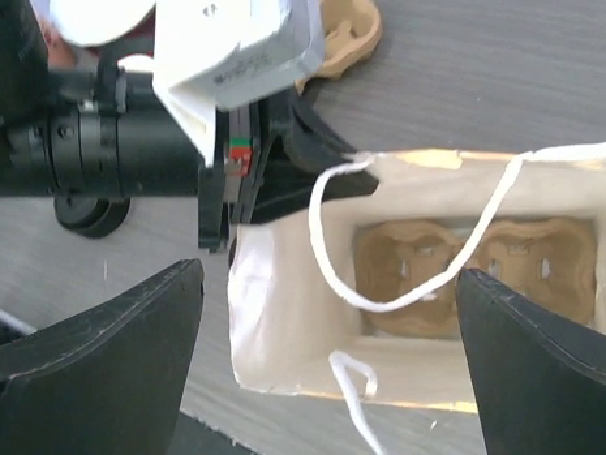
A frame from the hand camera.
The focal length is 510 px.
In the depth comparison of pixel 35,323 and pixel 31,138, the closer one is pixel 31,138.
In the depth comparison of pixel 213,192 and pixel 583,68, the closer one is pixel 213,192.
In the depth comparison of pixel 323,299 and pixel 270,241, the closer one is pixel 270,241.
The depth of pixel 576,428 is 7 cm.
